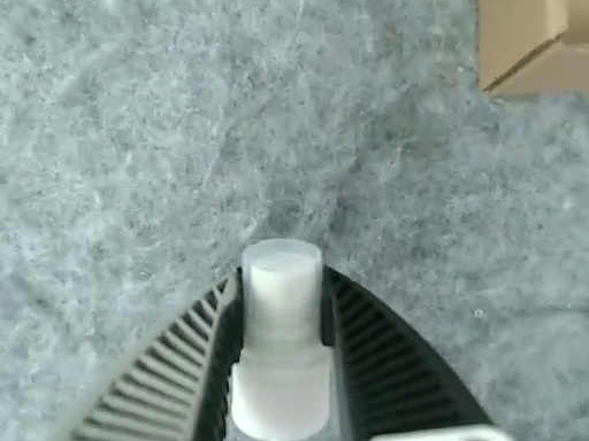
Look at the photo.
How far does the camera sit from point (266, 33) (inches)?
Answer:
Maybe 6.9 in.
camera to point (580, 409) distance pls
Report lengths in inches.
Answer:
Estimated at 6.5 in.
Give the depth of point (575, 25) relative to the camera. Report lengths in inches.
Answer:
Close to 6.7 in.
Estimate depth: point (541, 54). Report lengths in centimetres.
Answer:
It's roughly 13.1 cm from the lens.
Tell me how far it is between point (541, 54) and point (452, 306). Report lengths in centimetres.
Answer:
8.0 cm or so.
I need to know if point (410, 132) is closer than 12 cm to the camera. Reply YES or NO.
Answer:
NO
